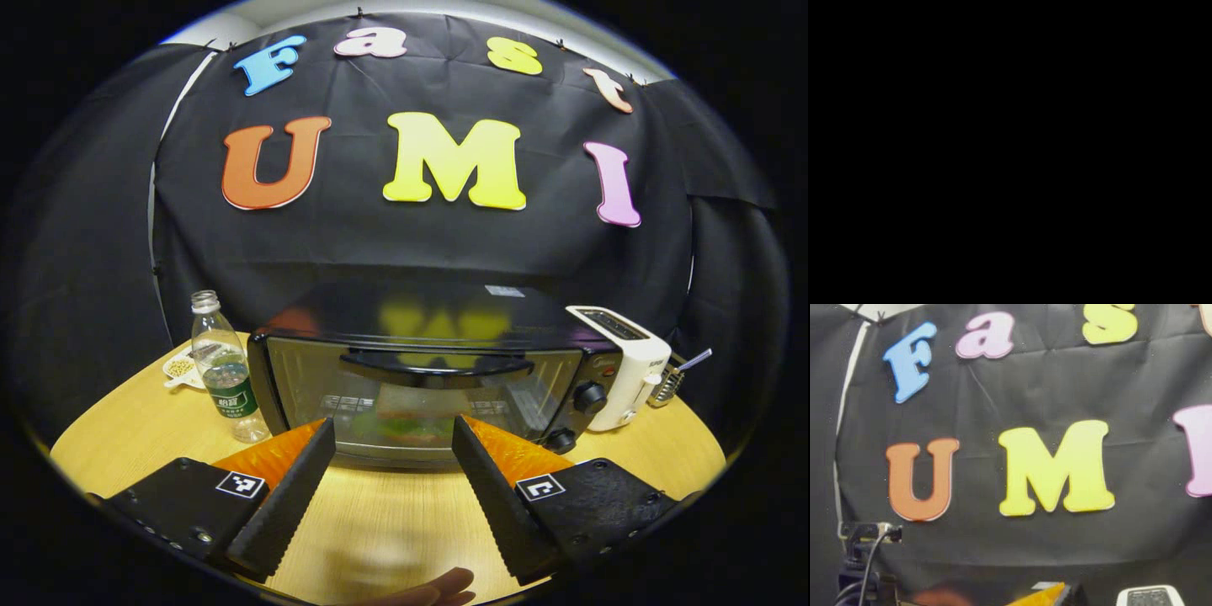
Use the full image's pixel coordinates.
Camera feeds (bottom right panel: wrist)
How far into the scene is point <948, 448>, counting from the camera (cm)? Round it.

107 cm

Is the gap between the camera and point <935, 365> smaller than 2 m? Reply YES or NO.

YES

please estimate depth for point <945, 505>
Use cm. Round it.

104 cm

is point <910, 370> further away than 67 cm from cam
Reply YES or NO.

YES

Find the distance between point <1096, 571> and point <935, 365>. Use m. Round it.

1.00 m

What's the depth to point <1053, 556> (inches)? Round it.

34 in

